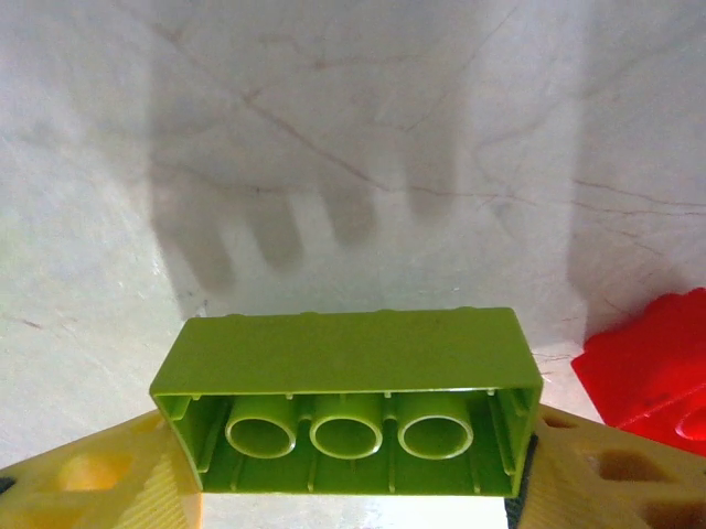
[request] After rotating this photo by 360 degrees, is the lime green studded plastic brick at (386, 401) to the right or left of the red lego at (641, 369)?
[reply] left
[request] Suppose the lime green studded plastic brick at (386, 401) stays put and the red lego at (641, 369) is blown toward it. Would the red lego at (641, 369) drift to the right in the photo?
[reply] no
